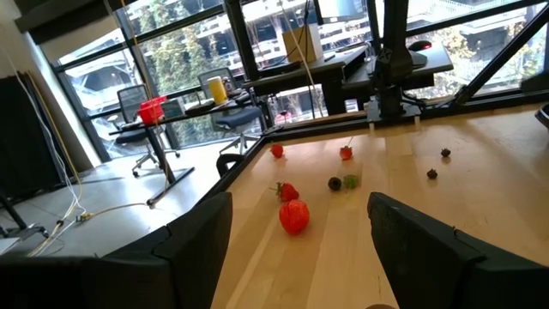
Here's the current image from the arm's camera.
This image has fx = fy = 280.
what side of the dark berry located at x=334, y=183 is the gripper on, horizontally speaking, in this image?
A. right B. left
Answer: B. left
Is the big strawberry located at x=286, y=192 farther than 20 cm from the gripper's fingertips by straight-line distance?
A. Yes B. No
Answer: A. Yes
